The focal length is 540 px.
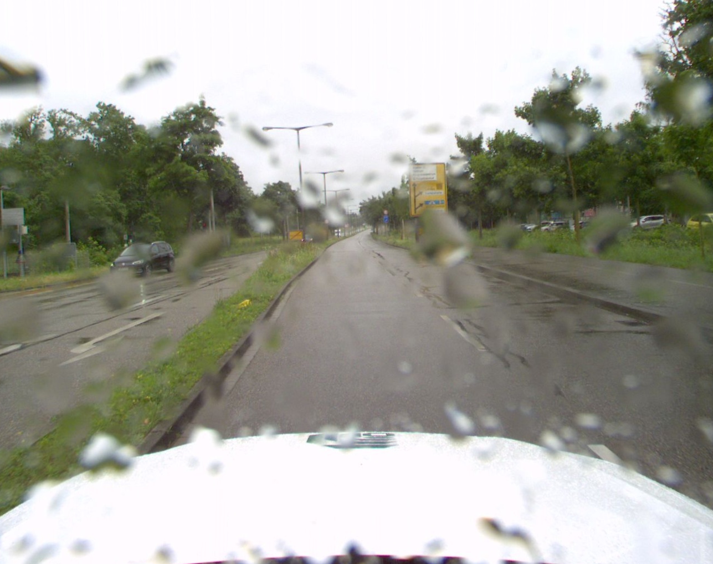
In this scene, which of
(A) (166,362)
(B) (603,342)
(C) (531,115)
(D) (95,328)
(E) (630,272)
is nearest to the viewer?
(A) (166,362)

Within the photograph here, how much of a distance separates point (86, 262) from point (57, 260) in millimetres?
1952

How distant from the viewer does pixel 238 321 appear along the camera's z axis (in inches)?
313

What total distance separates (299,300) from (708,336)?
7.42 m

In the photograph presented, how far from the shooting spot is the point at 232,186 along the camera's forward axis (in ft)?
170

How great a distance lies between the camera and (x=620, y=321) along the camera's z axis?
8652mm

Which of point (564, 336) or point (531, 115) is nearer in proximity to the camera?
point (564, 336)

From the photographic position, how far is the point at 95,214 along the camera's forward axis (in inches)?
2233

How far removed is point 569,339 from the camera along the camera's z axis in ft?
24.1

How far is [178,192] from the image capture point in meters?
40.9

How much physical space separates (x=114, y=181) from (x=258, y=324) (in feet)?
222

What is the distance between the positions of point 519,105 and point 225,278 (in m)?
15.2

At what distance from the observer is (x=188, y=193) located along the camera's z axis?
41.2m

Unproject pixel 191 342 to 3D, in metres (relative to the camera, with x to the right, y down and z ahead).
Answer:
(-2.08, 0.72, 6.73)

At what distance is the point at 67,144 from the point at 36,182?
939cm

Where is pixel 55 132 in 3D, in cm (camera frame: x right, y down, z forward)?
(-3681, -1802, 6290)

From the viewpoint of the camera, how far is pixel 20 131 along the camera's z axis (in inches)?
2420

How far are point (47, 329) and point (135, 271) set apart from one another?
54.9 ft

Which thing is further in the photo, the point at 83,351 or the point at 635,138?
the point at 635,138

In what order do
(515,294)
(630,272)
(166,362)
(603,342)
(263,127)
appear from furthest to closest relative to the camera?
(263,127)
(630,272)
(515,294)
(603,342)
(166,362)

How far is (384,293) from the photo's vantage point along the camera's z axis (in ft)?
42.5

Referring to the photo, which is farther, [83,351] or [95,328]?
[95,328]

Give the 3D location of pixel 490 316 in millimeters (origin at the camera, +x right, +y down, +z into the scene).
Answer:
(2249, 558, 9311)
